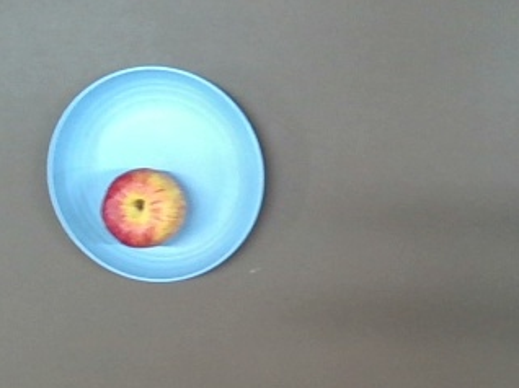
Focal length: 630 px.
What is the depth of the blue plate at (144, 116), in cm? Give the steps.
Actual span ≈ 20.0 cm
Edge pixels: (48, 174), (263, 174)
Span in the image = 263 − 48 = 215 px
Depth = focal length × actual span / span in the image = 630 × 20.0 / 215 = 58.6 cm
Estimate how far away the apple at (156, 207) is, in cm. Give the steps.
Actual span ≈ 7.4 cm
Edge pixels: (102, 207), (186, 207)
Span in the image = 186 − 102 = 84 px
Depth = focal length × actual span / span in the image = 630 × 7.4 / 84 = 55.5 cm
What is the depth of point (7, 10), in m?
0.57
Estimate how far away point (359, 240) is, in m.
0.62
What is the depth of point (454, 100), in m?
0.60
